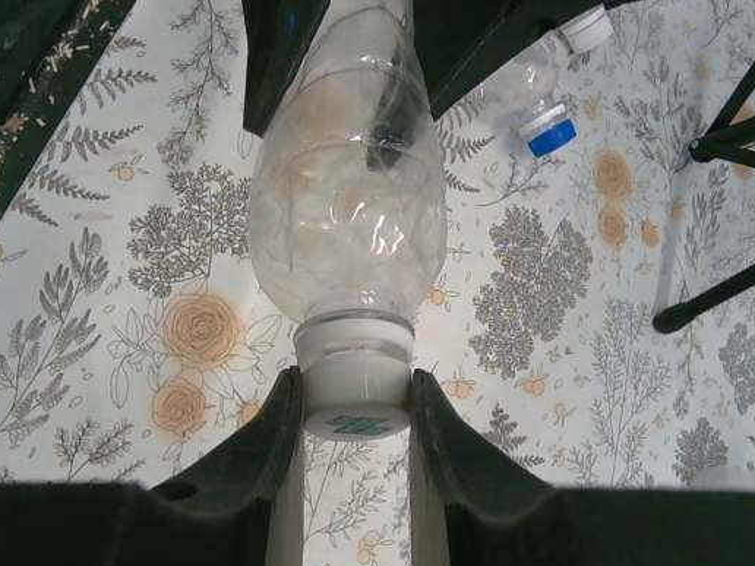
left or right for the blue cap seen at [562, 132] Right, as far as I can tell.
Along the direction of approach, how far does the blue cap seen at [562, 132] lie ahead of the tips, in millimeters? The blue cap seen at [562, 132]: 242 mm.
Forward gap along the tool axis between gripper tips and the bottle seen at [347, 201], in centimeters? About 3.7 cm.
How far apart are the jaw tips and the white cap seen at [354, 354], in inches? About 0.4 in.
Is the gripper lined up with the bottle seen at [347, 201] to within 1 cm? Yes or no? no
